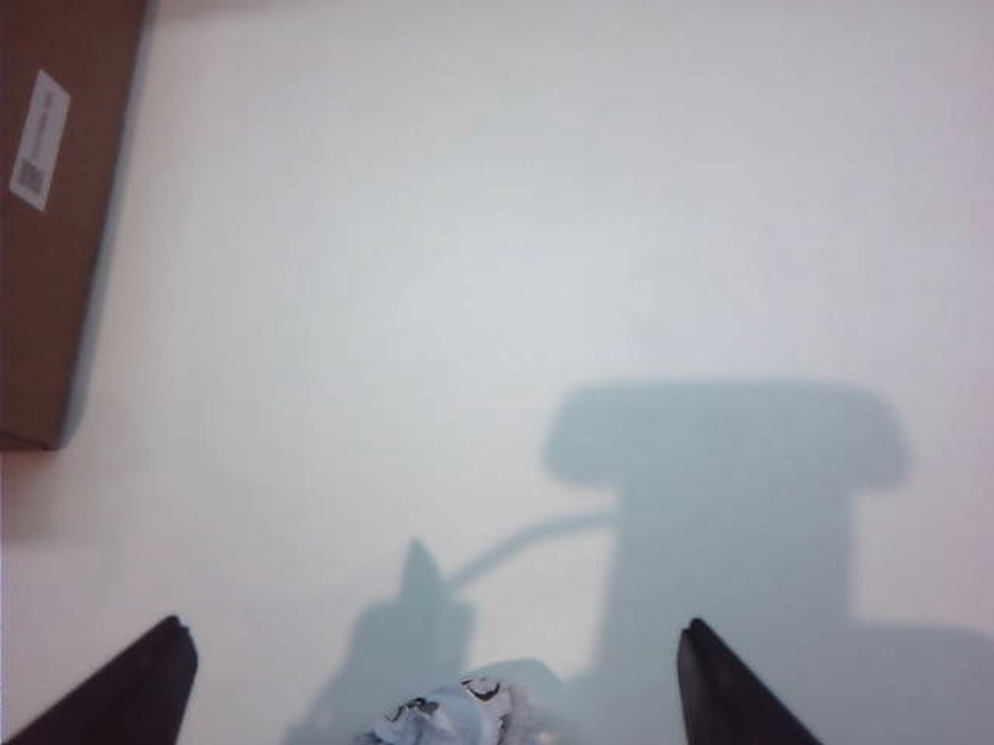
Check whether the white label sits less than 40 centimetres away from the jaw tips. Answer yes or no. Yes
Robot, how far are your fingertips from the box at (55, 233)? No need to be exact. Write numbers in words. Nineteen centimetres
